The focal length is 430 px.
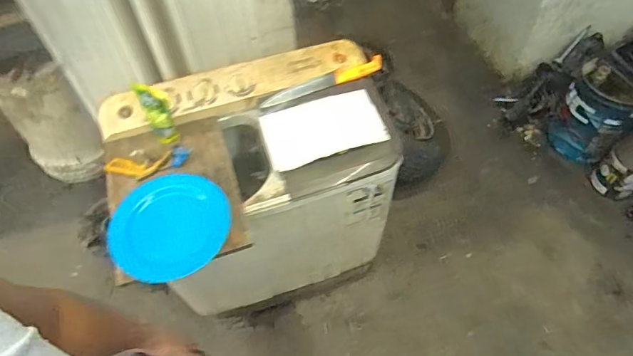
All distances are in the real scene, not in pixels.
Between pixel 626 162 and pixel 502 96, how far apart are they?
2.052 feet

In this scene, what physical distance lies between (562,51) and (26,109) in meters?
2.23

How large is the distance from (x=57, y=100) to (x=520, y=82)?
2.04m

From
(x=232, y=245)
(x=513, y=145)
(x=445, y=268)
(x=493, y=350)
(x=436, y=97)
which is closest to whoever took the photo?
(x=232, y=245)

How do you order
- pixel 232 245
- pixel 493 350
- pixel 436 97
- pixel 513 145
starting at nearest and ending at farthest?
pixel 232 245 < pixel 493 350 < pixel 513 145 < pixel 436 97

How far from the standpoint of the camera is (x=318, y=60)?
3.698ft

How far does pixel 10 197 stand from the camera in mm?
1848

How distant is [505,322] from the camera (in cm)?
152.0

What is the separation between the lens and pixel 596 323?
1.52 metres

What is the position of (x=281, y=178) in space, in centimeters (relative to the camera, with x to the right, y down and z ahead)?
(-7.9, 0.1, 98.9)

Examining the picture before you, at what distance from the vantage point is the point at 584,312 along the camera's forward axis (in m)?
1.54

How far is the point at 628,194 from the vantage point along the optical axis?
1.68 metres

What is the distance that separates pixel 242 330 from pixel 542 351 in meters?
1.04

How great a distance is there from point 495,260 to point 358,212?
0.78 meters

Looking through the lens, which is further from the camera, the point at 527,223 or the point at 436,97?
the point at 436,97

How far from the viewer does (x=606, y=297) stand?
157.5 cm

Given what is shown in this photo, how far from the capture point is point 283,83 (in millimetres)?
1098

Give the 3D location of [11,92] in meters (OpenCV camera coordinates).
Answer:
(-1.053, -0.294, 1.484)

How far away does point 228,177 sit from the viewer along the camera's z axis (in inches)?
39.14

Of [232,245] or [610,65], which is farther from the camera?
[610,65]

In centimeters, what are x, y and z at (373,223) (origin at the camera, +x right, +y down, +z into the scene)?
(16.2, 13.0, 123.4)

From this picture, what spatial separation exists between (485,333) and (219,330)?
92.7cm
